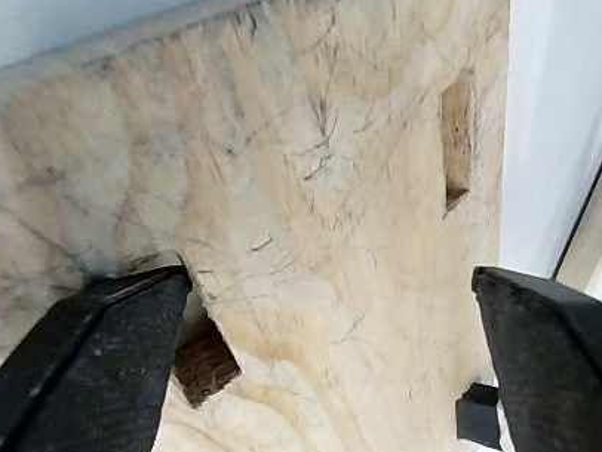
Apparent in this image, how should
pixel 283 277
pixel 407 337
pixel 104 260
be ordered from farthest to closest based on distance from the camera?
1. pixel 407 337
2. pixel 283 277
3. pixel 104 260

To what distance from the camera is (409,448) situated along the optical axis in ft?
0.64

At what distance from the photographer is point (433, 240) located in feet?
0.49

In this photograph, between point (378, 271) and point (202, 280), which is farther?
point (378, 271)

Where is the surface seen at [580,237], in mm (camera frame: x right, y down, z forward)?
(175, 7, 271)

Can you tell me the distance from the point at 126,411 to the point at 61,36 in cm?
6.5

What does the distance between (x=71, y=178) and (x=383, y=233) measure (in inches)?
3.11

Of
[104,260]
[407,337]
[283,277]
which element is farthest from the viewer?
[407,337]

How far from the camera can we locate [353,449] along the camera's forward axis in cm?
16.0

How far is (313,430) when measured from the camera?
140 mm

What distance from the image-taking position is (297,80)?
9.4 centimetres

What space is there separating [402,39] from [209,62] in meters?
0.05

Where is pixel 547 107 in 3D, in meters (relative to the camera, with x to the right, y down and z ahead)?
(0.113, -0.054, 0.203)

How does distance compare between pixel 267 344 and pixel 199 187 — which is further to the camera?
pixel 267 344

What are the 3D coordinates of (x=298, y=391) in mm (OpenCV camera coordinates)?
(-1, 49, 129)

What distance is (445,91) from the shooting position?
12.7 centimetres

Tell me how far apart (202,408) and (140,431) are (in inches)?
1.38

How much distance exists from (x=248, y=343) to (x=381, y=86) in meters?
0.07

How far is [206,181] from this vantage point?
0.09 meters

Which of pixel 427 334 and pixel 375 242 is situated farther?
pixel 427 334

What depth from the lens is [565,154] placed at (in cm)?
23.3

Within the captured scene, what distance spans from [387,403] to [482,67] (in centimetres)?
12.0

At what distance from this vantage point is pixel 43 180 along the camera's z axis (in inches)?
2.96
